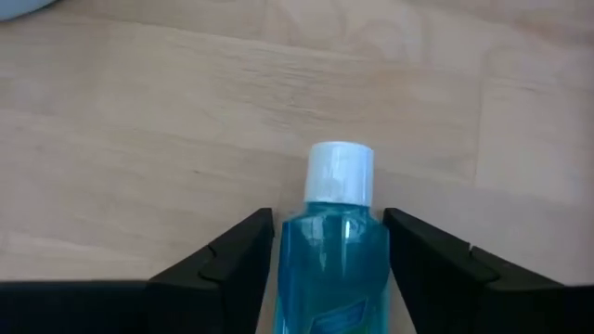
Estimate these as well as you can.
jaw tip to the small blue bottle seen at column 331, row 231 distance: 23 mm
